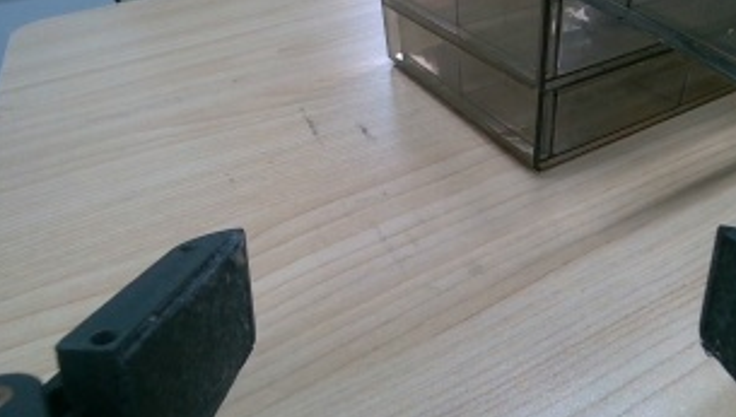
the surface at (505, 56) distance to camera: 19.0cm
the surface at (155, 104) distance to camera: 29.4cm
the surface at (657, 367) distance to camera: 13.3cm
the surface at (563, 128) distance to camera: 19.7cm
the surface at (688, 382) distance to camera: 12.8cm
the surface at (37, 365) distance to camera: 16.6cm
